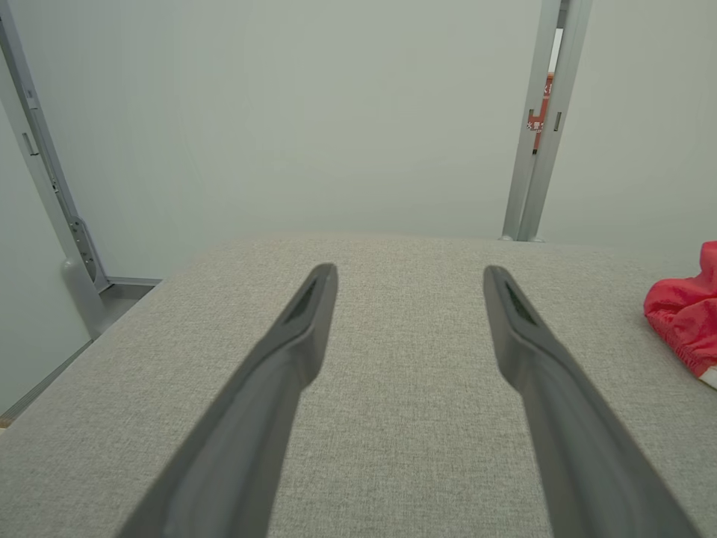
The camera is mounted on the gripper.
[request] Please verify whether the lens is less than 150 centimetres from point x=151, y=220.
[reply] yes
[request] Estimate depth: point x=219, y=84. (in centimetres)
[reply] approximately 69.8 centimetres
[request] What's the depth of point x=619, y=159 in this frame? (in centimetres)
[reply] approximately 65.5 centimetres
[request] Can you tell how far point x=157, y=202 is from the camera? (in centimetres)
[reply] approximately 83.9 centimetres
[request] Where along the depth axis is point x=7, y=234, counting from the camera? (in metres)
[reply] approximately 0.585 metres
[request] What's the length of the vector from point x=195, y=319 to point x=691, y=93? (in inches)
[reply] approximately 34.3 inches
